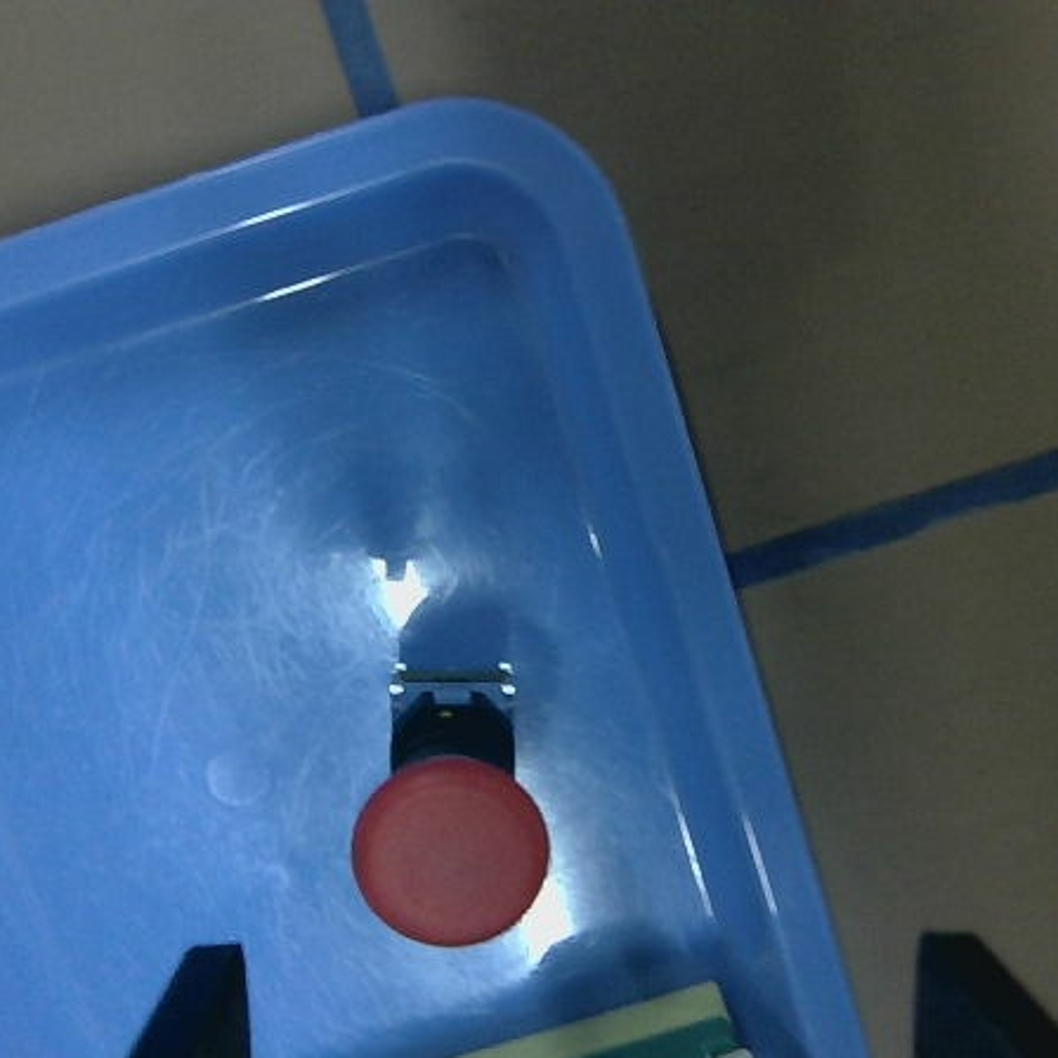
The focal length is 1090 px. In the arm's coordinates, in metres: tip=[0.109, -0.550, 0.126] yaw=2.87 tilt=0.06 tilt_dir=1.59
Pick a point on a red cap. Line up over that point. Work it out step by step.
Red cap: pixel (452, 844)
Going straight down, the gripper lands at: (549, 819)
Gap right in the image ≈ -0.019 m
Gap up in the image ≈ -0.003 m
Image right, in the arm's axes = (cos(yaw), sin(yaw)) = (cos(2.87), sin(2.87)) = (-0.963, 0.268)
Image up, in the arm's axes = (-sin(yaw), cos(yaw)) = (-0.268, -0.963)
Move = gap right × image right + gap up × image up = -0.019 × (-0.963, 0.268) + (-0.003) × (-0.268, -0.963) = (0.019, -0.002) m
Goal = tip + move = (0.109, -0.550) + (0.019, -0.002) = (0.128, -0.552) m
Distance to move = √(0.019² + (-0.002)²) = 0.019 m
Already lined up (within 0.02 m)? 0.019 < 0.02, so yes
